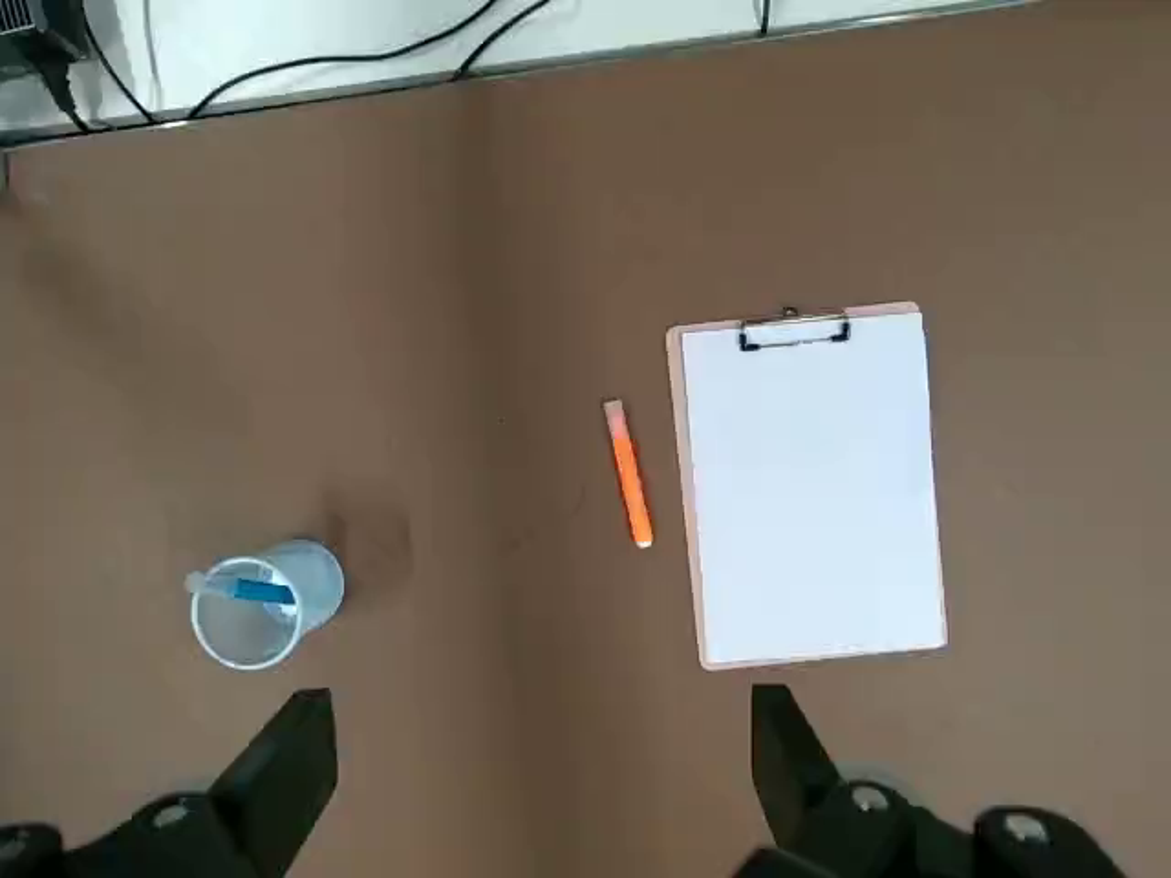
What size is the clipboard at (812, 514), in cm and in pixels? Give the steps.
Physical span ≈ 31.4 cm
Endpoints: (792, 307), (826, 657)
Apparent span = √((826 - 792)² + (657 - 307)²) = 352 px
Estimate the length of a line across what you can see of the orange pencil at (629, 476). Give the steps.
Physical span ≈ 13.4 cm
Endpoints: (612, 401), (645, 548)
Apparent span = √((645 - 612)² + (548 - 401)²) = 151 px
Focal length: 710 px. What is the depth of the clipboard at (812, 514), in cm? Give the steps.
Distance = focal length × physical span / apparent span = 710 × 31.4 / 352 = 63.3 cm
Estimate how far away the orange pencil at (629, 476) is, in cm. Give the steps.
Distance = focal length × physical span / apparent span = 710 × 13.4 / 151 = 63.0 cm
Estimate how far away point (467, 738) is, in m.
0.649
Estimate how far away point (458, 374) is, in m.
0.637
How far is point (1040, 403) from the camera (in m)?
0.620
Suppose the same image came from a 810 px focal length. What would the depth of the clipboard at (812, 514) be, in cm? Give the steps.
Distance = focal length × physical span / apparent span = 810 × 31.4 / 352 = 72.3 cm
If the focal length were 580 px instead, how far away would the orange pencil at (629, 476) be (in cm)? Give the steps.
Distance = focal length × physical span / apparent span = 580 × 13.4 / 151 = 51.5 cm
